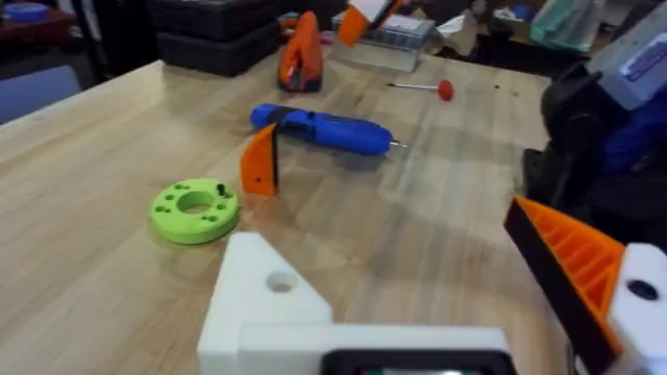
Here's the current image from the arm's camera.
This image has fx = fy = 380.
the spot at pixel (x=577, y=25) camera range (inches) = 56.8
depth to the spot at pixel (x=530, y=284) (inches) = 14.4
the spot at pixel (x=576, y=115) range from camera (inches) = 14.8
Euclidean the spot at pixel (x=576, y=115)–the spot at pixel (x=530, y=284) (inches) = 6.9
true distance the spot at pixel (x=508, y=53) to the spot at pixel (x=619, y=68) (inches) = 58.2
